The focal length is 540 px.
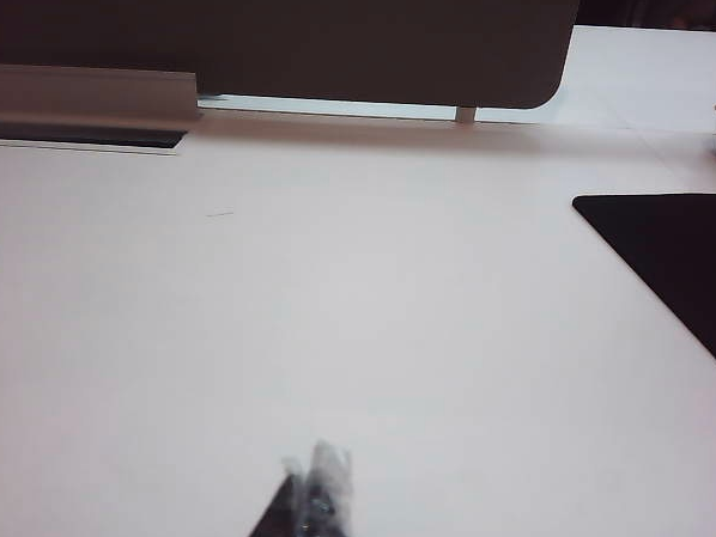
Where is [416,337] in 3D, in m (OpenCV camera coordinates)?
(0.036, 0.043, 0.339)

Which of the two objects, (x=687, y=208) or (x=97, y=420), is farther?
(x=687, y=208)

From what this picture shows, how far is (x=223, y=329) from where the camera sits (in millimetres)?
337

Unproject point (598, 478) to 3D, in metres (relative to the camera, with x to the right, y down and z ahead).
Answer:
(0.113, 0.100, 0.259)

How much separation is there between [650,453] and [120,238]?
0.382 metres

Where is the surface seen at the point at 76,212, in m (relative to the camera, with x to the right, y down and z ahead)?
(-0.236, -0.047, 0.457)

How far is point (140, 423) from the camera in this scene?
0.274 metres

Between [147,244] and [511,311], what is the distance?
27.3 cm

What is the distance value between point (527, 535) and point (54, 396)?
0.794 ft

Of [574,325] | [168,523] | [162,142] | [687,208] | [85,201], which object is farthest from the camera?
[162,142]

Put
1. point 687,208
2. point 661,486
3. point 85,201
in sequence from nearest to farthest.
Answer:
point 661,486
point 85,201
point 687,208

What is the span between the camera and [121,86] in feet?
2.089

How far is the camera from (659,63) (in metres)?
1.002

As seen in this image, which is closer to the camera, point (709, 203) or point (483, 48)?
point (709, 203)

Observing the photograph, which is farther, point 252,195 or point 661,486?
point 252,195

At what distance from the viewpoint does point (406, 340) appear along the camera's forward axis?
1.103 ft

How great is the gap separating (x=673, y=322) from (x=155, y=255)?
366mm

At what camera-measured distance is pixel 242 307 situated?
357mm

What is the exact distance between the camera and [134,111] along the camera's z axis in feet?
2.133

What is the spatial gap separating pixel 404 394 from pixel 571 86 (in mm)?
727

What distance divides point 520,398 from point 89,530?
0.712 ft

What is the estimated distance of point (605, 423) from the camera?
0.945 ft

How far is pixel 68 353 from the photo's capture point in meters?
0.314
